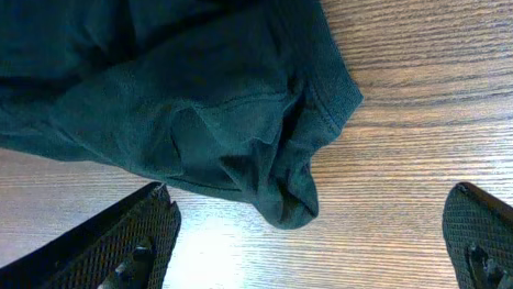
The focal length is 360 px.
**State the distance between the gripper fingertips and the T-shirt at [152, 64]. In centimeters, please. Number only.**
14.0

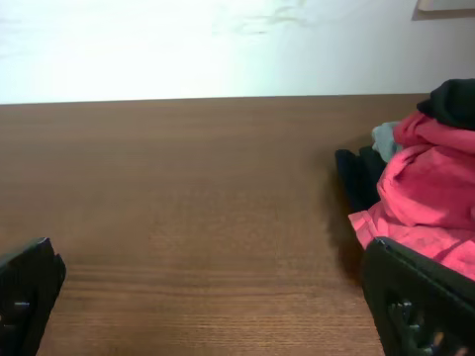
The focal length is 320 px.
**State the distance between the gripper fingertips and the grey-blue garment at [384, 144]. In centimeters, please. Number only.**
33.0

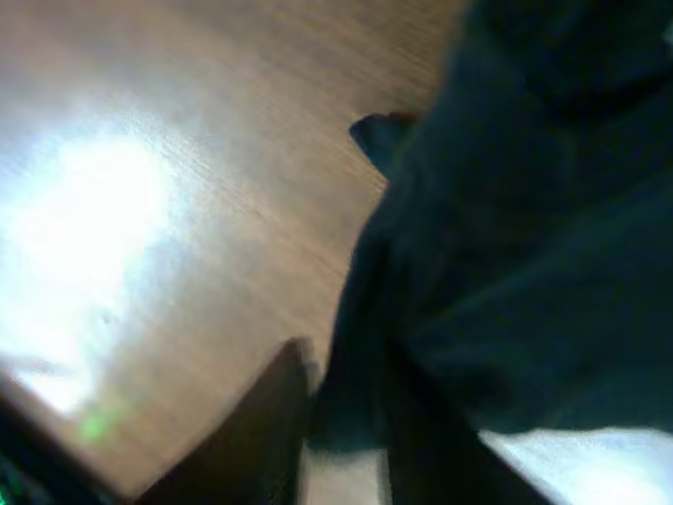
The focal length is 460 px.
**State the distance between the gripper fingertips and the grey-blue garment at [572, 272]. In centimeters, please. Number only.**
11.9

